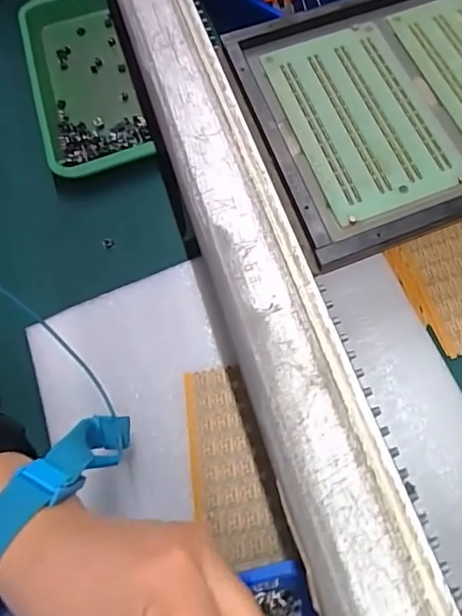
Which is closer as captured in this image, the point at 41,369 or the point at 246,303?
the point at 246,303

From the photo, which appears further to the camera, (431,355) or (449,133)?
(431,355)

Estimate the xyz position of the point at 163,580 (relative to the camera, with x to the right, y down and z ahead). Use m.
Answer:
(-0.023, 0.099, 0.231)

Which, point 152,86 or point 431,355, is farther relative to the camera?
point 431,355

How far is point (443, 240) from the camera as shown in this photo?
0.384 m

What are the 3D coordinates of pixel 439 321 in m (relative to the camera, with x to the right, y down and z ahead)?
(0.147, 0.009, 0.368)

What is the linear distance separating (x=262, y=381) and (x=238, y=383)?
110 mm

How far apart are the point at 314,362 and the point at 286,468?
4.6 centimetres

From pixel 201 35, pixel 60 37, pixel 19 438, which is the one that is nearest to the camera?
pixel 19 438

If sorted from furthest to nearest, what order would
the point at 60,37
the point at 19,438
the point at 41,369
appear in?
1. the point at 60,37
2. the point at 41,369
3. the point at 19,438

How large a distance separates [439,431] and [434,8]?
0.285 m

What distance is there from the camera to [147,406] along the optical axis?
0.374m

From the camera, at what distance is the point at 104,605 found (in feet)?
0.777

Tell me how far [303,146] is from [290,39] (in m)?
0.088

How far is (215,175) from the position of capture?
11.78 inches

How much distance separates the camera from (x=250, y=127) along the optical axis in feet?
1.029

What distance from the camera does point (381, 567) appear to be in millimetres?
232

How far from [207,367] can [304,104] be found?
18.4 centimetres

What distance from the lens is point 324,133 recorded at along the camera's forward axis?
1.017ft

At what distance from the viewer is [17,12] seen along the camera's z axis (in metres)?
0.481

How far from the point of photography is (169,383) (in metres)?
0.377

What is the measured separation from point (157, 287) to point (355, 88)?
0.196 meters

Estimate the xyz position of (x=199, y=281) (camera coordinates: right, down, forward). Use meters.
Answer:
(-0.021, -0.021, 0.389)
